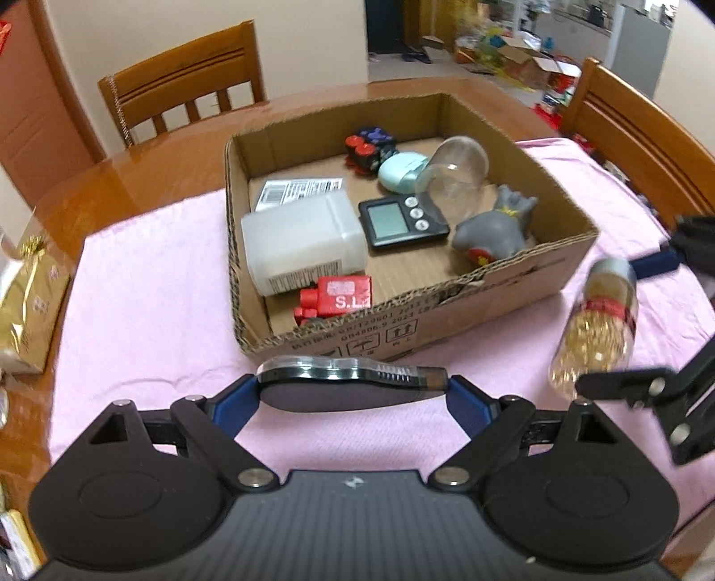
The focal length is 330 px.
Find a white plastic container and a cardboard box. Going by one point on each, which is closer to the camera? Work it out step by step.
White plastic container: pixel (304, 241), depth ≈ 22.5 cm
Cardboard box: pixel (447, 308), depth ≈ 19.5 cm
Comparison: 19.5 < 22.5
Answer: cardboard box
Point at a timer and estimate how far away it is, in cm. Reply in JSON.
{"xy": [397, 221], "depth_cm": 27.4}
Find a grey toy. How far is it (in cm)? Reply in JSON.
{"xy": [496, 233], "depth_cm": 22.7}
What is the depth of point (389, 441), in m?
0.21
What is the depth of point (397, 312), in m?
0.18
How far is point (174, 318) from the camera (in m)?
0.27
